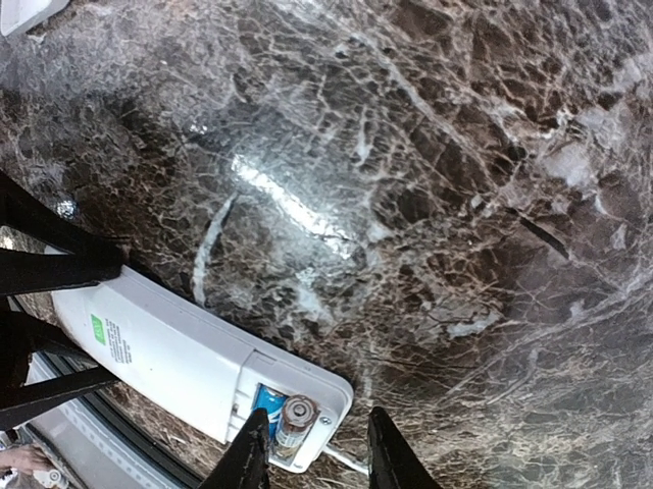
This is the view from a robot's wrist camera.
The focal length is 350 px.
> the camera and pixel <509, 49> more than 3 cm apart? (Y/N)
Y
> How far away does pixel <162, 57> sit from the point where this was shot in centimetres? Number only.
8.7
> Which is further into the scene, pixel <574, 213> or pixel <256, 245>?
pixel <256, 245>
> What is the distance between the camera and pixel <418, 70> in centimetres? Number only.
6.9
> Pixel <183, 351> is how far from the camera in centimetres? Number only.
10.6
